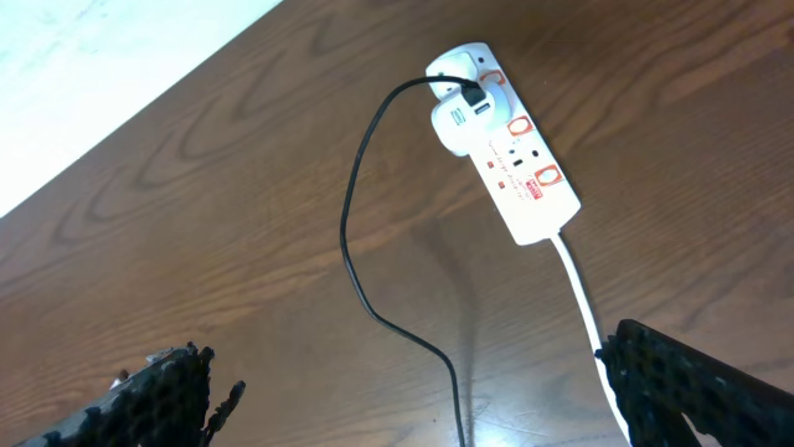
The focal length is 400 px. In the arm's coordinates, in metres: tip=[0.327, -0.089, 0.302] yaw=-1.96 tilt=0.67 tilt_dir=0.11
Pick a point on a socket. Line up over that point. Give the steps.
Socket: at (527, 186)
Where the gripper would land: (510, 306)
Gap right in the image ≈ 0.021 m
Gap up in the image ≈ 0.108 m
Image right, in the arm's axes = (cos(yaw), sin(yaw)) = (cos(-1.96), sin(-1.96)) = (-0.379, -0.925)
Image up, in the arm's axes = (-sin(yaw), cos(yaw)) = (0.925, -0.379)
Move = gap right × image right + gap up × image up = 0.021 × (-0.379, -0.925) + 0.108 × (0.925, -0.379) = (0.092, -0.060) m
Target = tip + move = (0.327, -0.089) + (0.092, -0.060) = (0.419, -0.149) m
Distance to move = √(0.092² + (-0.060)²) = 0.110 m
Already lined up (within 0.02 m)? 0.110 ≥ 0.02, so no
